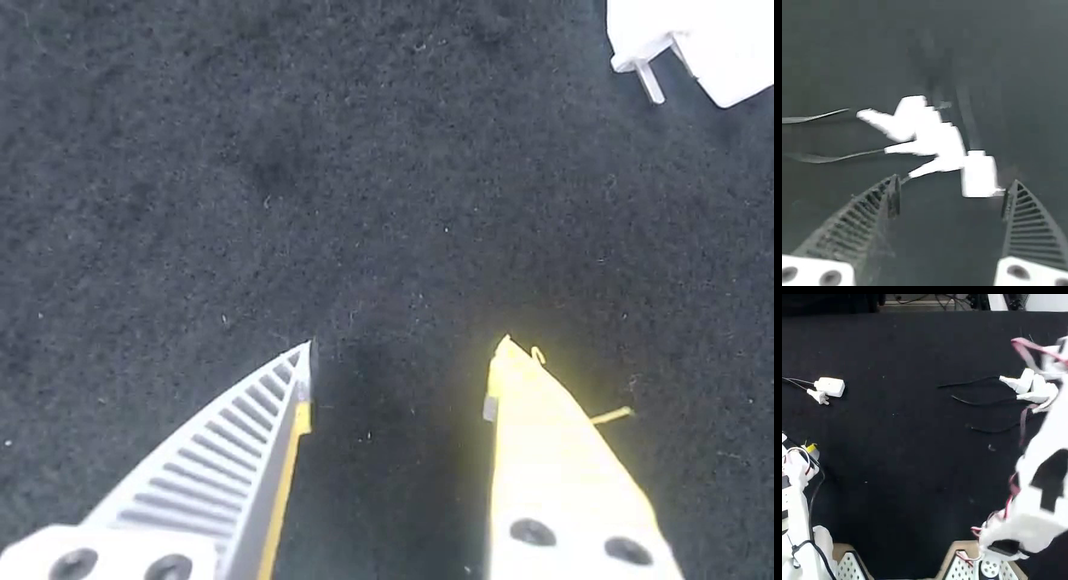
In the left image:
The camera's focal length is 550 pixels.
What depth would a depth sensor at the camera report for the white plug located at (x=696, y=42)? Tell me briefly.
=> Roughly 16.6 cm.
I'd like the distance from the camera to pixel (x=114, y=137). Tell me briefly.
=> 14.2 cm.
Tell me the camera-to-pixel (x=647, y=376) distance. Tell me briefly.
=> The depth is 16.5 cm.
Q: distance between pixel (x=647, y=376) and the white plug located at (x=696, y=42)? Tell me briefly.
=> Just about 10.2 cm.
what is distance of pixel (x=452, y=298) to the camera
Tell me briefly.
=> Looks like 15.6 cm.
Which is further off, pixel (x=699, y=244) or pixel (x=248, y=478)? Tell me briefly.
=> That's pixel (x=699, y=244).
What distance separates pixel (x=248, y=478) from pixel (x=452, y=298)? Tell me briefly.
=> That's roughly 8.5 cm.
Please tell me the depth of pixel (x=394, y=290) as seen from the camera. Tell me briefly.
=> The camera is 15.2 cm from pixel (x=394, y=290).
